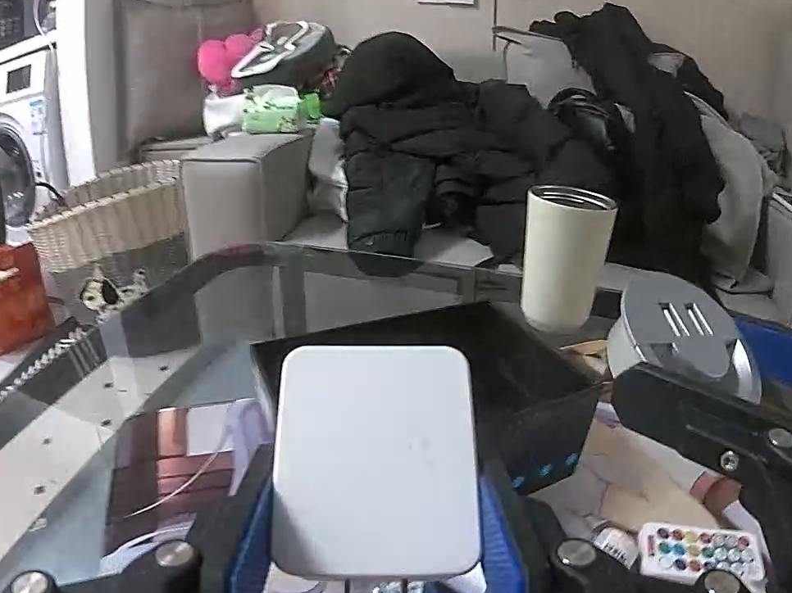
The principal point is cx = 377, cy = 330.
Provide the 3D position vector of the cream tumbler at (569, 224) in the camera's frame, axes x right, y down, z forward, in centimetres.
(16.9, -9.1, 41.2)

